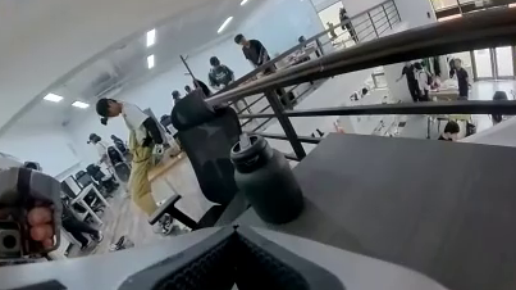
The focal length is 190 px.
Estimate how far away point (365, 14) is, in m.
3.87
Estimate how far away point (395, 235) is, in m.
0.27
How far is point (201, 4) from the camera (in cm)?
232.7
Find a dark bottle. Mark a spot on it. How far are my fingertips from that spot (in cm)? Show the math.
Where the fingertips would meet: at (226, 228), depth ≈ 10.7 cm
Dark bottle: at (268, 179), depth ≈ 40.9 cm
Forward = object depth - fingertip depth = 40.9 - 10.7 = 30.2 cm
Right of the fingertips ≈ 7.1 cm
Down from the fingertips ≈ 3.7 cm
Straight-line distance = √(forward² + right² + down²) = √(30.2² + 7.1² + 3.7²) = 31.2 cm
